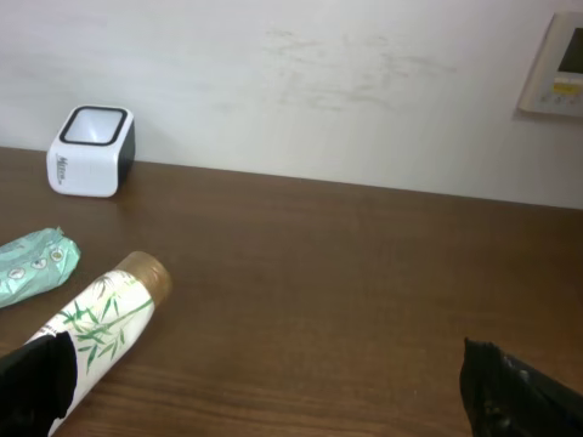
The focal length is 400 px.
I need to center on the green packet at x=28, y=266. Shift left or right?
=> My answer: left.
How far past the fingertips, in the pointing direction, is the green packet? (Unit: centimeters)
=> 21.3 centimetres.
